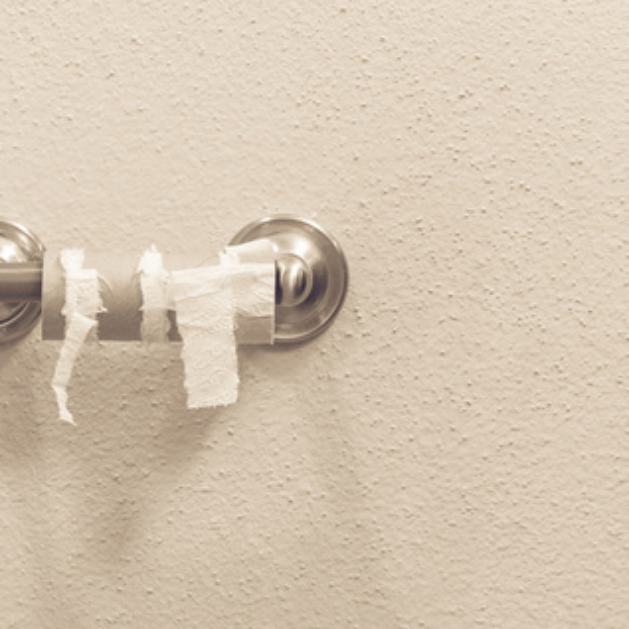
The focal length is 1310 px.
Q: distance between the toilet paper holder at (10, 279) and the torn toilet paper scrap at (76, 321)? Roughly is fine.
About 5 cm

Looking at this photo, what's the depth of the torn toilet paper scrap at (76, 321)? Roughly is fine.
About 59 cm

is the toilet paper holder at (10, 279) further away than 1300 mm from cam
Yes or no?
No

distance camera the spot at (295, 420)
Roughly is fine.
About 66 cm

